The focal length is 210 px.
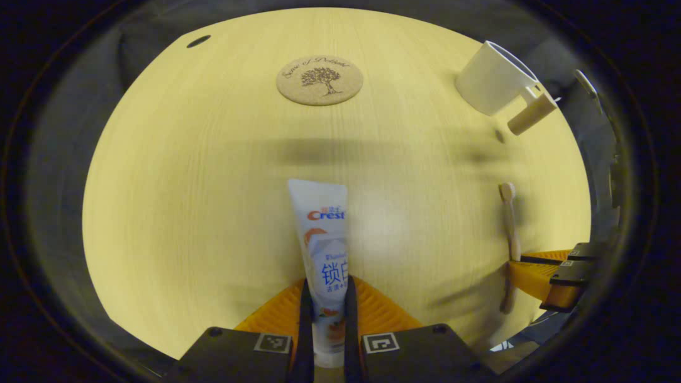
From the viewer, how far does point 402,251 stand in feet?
0.491

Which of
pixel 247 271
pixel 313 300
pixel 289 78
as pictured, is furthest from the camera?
pixel 289 78

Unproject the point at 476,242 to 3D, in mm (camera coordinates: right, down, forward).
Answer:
(133, 55, 157)

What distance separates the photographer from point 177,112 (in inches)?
6.53

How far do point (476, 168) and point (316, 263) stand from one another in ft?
0.621

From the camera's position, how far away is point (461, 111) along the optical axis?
0.199 metres

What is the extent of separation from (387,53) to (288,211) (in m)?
0.284

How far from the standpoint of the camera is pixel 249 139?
165 millimetres

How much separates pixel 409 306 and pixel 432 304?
2.4 cm

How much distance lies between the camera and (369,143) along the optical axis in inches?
6.81

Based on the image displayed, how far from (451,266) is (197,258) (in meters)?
0.222

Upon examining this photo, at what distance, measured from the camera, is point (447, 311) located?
138mm

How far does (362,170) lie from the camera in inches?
6.49

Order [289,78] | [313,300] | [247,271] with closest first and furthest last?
[313,300] → [247,271] → [289,78]

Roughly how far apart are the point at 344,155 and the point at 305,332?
0.147 m

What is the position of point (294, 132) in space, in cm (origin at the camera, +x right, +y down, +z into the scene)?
(-4.1, -6.1, 17.0)

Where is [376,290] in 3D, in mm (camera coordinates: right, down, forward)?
(25, 75, 117)

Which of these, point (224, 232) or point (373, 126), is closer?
point (224, 232)

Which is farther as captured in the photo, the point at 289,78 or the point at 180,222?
the point at 289,78

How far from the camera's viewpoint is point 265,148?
0.536 feet

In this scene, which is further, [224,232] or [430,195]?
[430,195]

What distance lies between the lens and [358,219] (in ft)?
0.505

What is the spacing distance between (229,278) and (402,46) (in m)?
0.415
